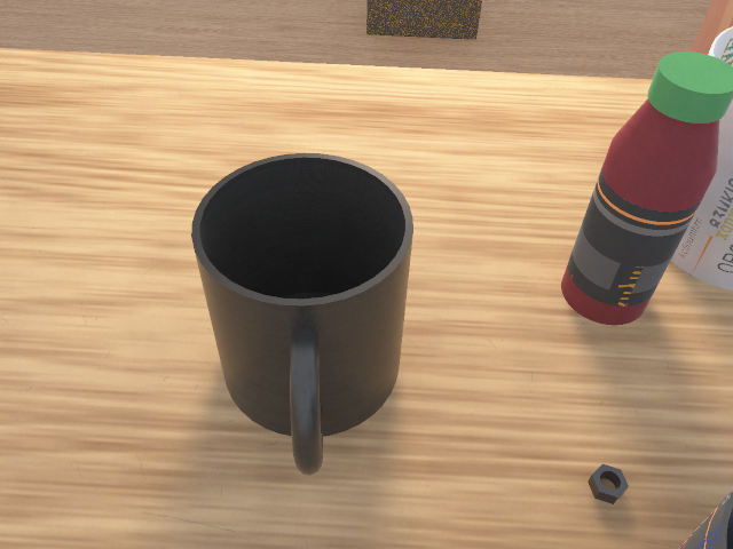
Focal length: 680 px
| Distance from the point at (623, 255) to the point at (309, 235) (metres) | 0.142 |
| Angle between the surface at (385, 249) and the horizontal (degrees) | 90 |
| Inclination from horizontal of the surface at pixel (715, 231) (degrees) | 87 |
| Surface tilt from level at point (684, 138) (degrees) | 71 |
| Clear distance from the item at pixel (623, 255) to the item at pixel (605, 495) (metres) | 0.082 |
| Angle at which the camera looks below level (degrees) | 48 |
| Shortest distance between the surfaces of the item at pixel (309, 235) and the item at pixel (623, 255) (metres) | 0.093 |
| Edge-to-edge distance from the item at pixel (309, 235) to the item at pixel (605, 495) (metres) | 0.091 |
